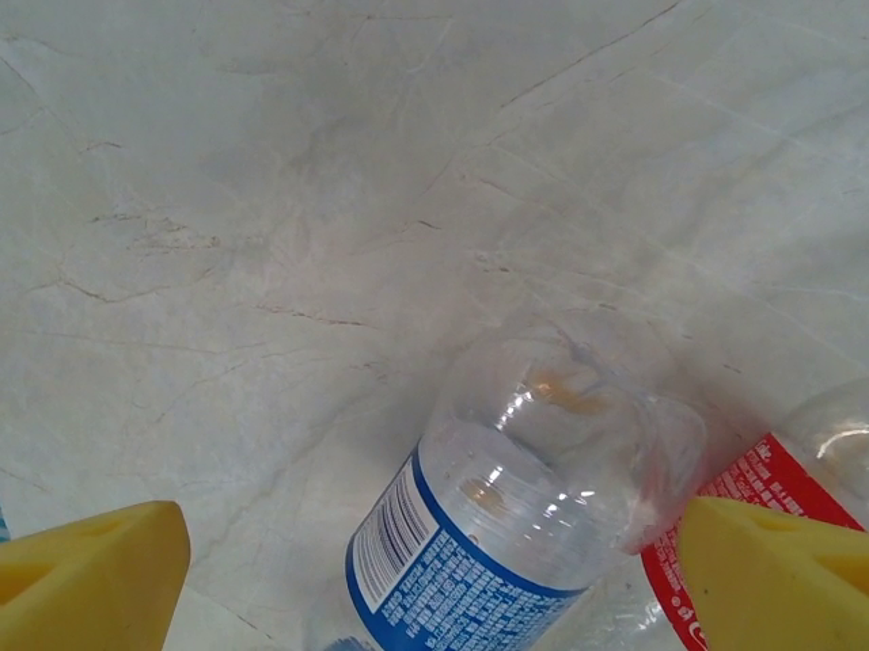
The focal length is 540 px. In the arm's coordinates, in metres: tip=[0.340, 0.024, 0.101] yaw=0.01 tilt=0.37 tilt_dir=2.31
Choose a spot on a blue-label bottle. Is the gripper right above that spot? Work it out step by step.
Blue-label bottle: pixel (523, 490)
Where the gripper would land: (468, 448)
Gap right in the picture ≈ 0.013 m
Gap up in the picture ≈ -0.007 m
Picture right, in the arm's axes = (cos(yaw), sin(yaw)) = (cos(0.01), sin(0.01)) = (1.000, 0.010)
Picture up, in the arm's axes = (-sin(yaw), cos(yaw)) = (-0.010, 1.000)
Move = gap right * picture right + gap up * picture up = 0.013 * (1.000, 0.010) + (-0.007) * (-0.010, 1.000) = (0.013, -0.007) m
Goal = tip + move = (0.340, 0.024) + (0.013, -0.007) = (0.353, 0.017) m
Length of the move = sqrt(0.013^2 + (-0.007)^2) = 0.015 m
Lined up (within 0.02 m)? 0.015 < 0.02, so yes
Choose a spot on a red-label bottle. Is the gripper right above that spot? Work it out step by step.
Red-label bottle: pixel (767, 478)
Where the gripper would land: (468, 448)
Gap right in the picture ≈ 0.067 m
Gap up in the picture ≈ -0.005 m
Picture right, in the arm's axes = (cos(yaw), sin(yaw)) = (cos(0.01), sin(0.01)) = (1.000, 0.010)
Picture up, in the arm's axes = (-sin(yaw), cos(yaw)) = (-0.010, 1.000)
Move = gap right * picture right + gap up * picture up = 0.067 * (1.000, 0.010) + (-0.005) * (-0.010, 1.000) = (0.067, -0.004) m
Goal = tip + move = (0.340, 0.024) + (0.067, -0.004) = (0.407, 0.020) m
Length of the move = sqrt(0.067^2 + (-0.004)^2) = 0.067 m
Lined up (within 0.02 m)? 0.067 >= 0.02, so no
